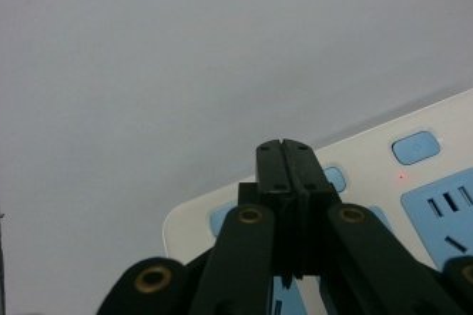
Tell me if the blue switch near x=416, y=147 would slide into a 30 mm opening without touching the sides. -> Yes
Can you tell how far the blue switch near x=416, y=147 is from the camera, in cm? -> About 14 cm
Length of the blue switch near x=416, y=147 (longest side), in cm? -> About 2 cm
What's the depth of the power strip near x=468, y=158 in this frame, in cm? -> About 13 cm
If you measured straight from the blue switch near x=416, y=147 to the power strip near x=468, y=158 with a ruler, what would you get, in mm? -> About 21 mm
